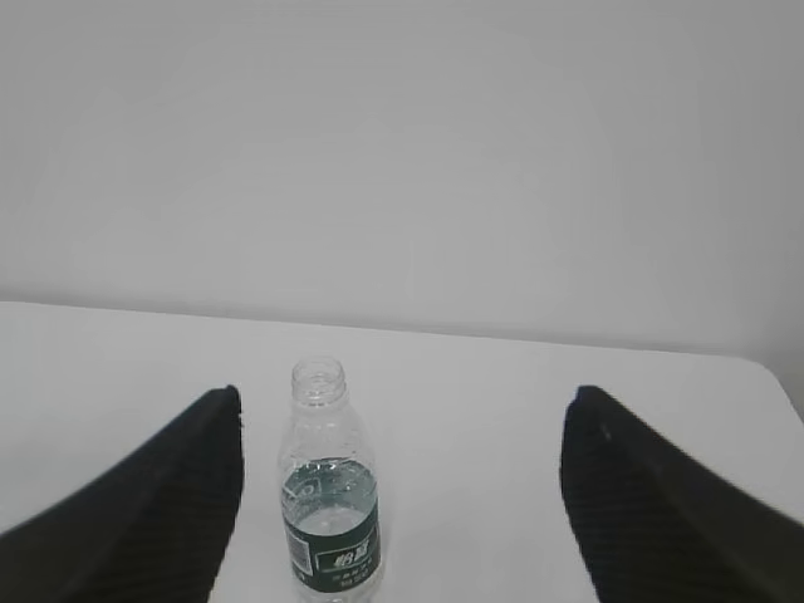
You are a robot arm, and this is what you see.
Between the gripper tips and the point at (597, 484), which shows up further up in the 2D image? the gripper tips
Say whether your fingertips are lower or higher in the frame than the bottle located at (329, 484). higher
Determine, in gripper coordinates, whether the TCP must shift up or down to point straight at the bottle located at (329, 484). down
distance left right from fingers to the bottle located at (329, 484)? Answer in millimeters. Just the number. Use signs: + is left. +37
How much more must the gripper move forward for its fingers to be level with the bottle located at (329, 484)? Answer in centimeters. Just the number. 17
